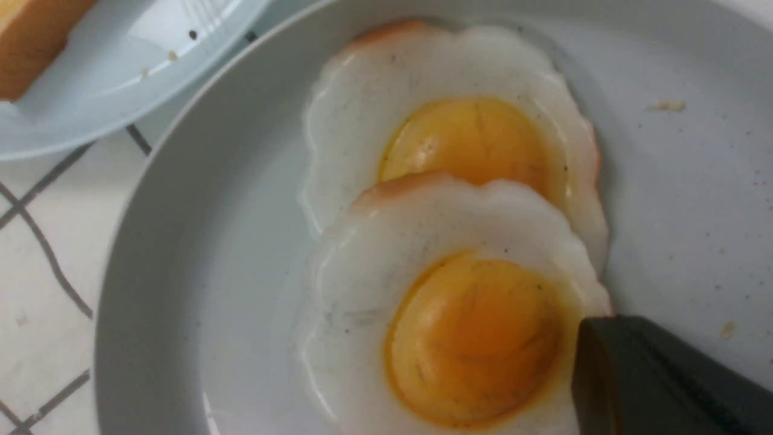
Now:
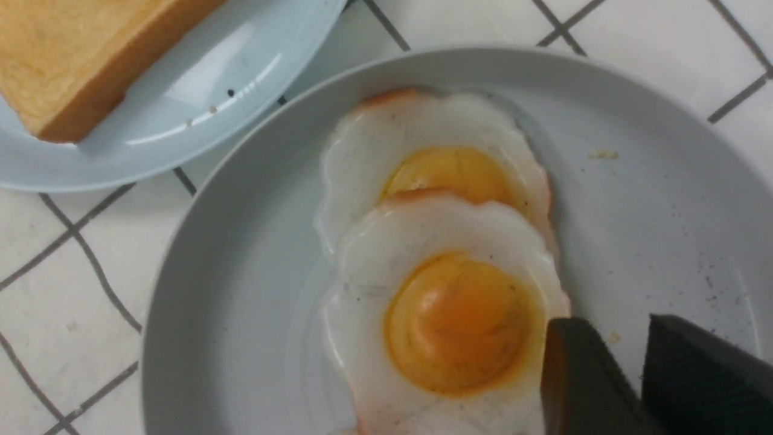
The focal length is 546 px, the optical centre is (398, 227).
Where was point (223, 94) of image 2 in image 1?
[184, 37]
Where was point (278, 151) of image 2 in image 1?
[249, 106]
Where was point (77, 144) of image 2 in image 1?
[14, 103]
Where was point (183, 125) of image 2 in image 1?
[139, 77]
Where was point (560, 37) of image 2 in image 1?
out of view
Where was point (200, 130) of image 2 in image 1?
[156, 80]
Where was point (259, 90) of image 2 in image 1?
[226, 27]
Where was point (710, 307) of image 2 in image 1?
out of view
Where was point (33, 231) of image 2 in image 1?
out of view
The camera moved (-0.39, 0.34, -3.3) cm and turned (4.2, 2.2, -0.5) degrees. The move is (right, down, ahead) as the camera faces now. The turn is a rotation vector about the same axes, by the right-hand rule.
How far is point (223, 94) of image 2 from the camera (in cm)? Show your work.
In image 1: (184, 37)
Lens distortion: small
Corrected for the turn = (184, 37) rotated by (-4.2, -2.2, 0.5) degrees = (166, 76)
Disparity in x = 166 - 223 = -57 px
Pixels from centre = 166 - 398 = -232 px
Depth = (focal length * move right - pixels from centre * move ahead) / disparity = (546 * (-0.39) - (-232) * (-3.3)) / (-57) = (-212.94 - 765.6) / (-57) = -978.54 / (-57) = 17.2 cm
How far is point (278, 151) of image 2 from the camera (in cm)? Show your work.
In image 1: (249, 106)
Lens distortion: small
Corrected for the turn = (249, 106) rotated by (-4.2, -2.2, 0.5) degrees = (229, 145)
Disparity in x = 229 - 278 = -49 px
Pixels from centre = 229 - 398 = -169 px
Depth = (focal length * move right - pixels from centre * move ahead) / disparity = (546 * (-0.39) - (-169) * (-3.3)) / (-49) = (-212.94 - 557.7) / (-49) = -770.64 / (-49) = 15.7 cm
